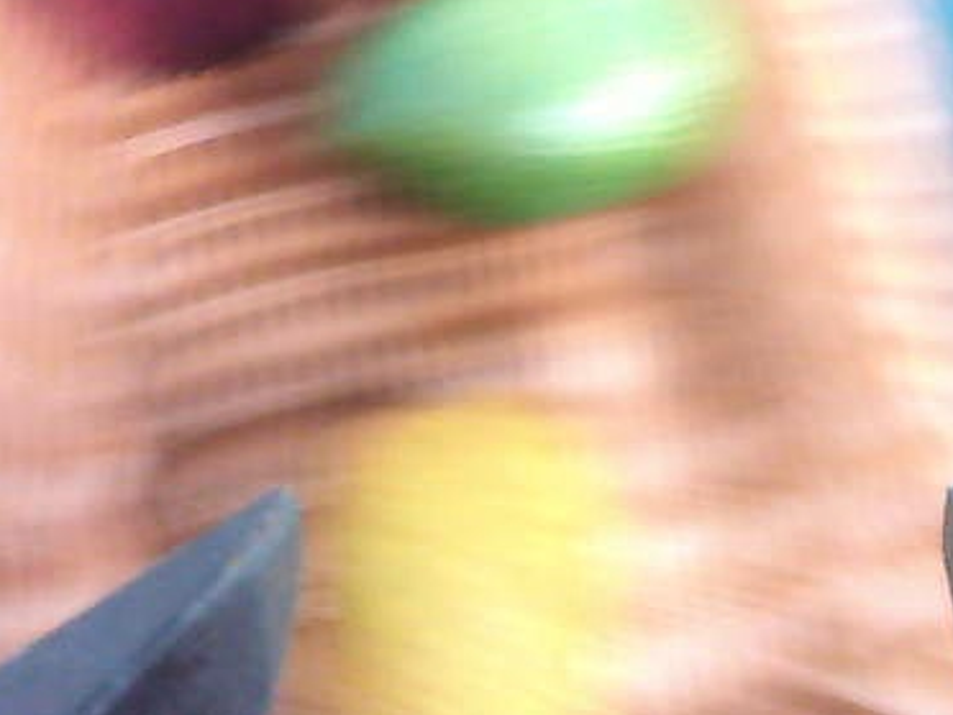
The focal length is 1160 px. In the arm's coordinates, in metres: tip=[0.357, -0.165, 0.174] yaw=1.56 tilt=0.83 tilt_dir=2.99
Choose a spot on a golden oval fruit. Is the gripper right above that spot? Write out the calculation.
Golden oval fruit: at (475, 585)
Going straight down, the gripper lands at: (549, 642)
Error right in the image ≈ -0.014 m
Error up in the image ≈ 0.009 m
Image right, in the arm's axes = (cos(yaw), sin(yaw)) = (cos(1.56), sin(1.56)) = (0.011, 1.000)
Image up, in the arm's axes = (-sin(yaw), cos(yaw)) = (-1.000, 0.011)
Move = error right × image right + error up × image up = -0.014 × (0.011, 1.000) + 0.009 × (-1.000, 0.011) = (-0.009, -0.014) m
New position = tip + move = (0.357, -0.165) + (-0.009, -0.014) = (0.348, -0.179) m
Distance to move = √((-0.009)² + (-0.014)²) = 0.017 m
Lined up (within 0.02 m)? 0.017 < 0.02, so yes
